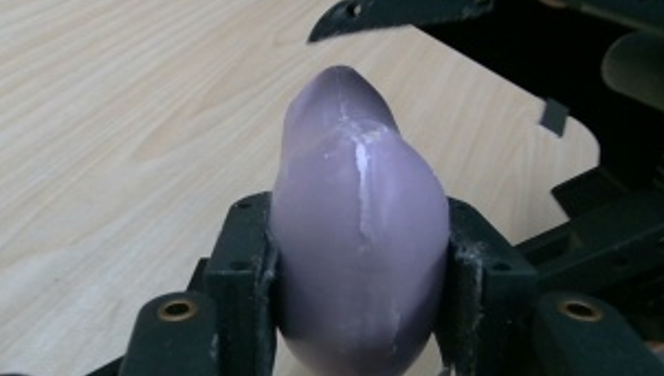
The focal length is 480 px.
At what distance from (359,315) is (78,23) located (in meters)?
0.31

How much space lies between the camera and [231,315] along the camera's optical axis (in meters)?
0.07

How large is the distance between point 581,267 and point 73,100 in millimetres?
255

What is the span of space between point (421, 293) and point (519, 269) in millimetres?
16

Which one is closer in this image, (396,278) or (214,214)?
(396,278)

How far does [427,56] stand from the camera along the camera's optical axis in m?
0.43

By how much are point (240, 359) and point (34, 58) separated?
0.27 meters

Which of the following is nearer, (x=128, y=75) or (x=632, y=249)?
(x=632, y=249)

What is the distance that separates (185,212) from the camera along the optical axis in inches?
9.21

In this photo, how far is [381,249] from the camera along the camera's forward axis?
74mm

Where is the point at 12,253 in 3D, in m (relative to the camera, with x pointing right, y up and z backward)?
(-0.133, -0.028, -0.191)

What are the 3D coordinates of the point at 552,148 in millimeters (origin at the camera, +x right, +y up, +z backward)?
(179, 32, -396)

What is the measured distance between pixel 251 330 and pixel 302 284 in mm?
12

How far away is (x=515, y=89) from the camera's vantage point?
0.44m

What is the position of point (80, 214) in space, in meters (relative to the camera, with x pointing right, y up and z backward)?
(-0.116, -0.012, -0.214)

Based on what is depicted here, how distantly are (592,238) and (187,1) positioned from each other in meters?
0.33

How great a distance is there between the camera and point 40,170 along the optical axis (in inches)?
8.71

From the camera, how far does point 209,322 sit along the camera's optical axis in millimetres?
66

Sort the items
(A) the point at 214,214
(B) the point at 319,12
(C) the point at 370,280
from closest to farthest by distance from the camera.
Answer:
(C) the point at 370,280 → (A) the point at 214,214 → (B) the point at 319,12

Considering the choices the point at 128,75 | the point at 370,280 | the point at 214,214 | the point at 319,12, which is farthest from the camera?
the point at 319,12

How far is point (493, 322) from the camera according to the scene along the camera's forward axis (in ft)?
0.24

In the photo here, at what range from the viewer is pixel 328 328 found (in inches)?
3.13
